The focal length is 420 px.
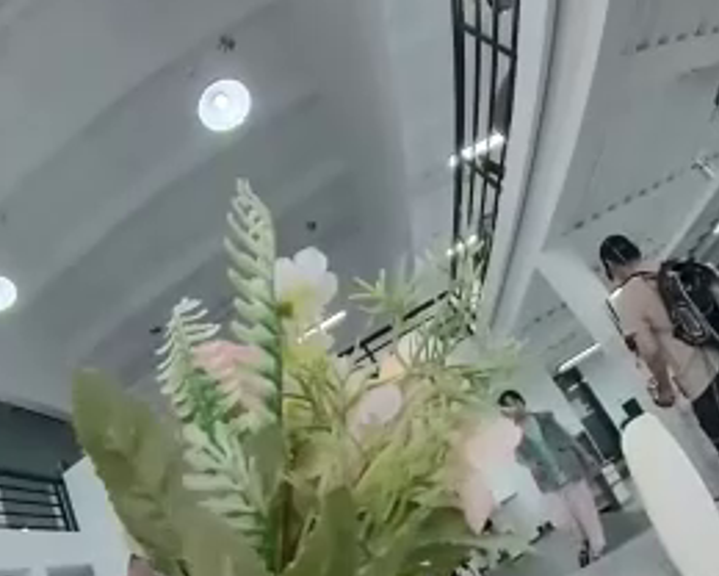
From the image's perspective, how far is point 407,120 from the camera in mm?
5666

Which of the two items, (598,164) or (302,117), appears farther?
(302,117)

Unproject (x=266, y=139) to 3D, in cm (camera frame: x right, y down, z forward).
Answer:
(-111.5, -193.0, 553.9)

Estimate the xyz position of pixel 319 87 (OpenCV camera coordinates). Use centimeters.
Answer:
(-42.5, -248.9, 537.6)

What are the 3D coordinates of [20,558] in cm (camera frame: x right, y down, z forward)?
(-335.2, 237.8, 265.5)

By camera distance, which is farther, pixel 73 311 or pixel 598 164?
pixel 73 311

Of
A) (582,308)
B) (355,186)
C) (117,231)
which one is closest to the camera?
(582,308)

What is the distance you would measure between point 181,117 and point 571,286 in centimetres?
428.7

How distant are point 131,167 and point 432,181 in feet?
13.64

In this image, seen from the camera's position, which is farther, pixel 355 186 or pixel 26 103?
pixel 355 186

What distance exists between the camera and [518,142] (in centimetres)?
289.2

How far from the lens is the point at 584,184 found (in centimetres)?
311.3

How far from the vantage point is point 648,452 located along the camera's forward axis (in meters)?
0.39

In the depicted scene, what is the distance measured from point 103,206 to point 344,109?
10.543 feet

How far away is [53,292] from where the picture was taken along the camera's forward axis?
483.1cm

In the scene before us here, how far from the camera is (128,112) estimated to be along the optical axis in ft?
14.06

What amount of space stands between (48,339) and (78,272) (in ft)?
3.88

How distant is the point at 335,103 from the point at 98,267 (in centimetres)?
370.4

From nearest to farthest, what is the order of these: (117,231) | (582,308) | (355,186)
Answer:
(582,308) → (117,231) → (355,186)

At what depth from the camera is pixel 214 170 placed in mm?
5408

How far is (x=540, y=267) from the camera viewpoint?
3.45 meters

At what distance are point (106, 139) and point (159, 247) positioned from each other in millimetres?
1708

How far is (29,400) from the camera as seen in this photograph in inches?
181.00
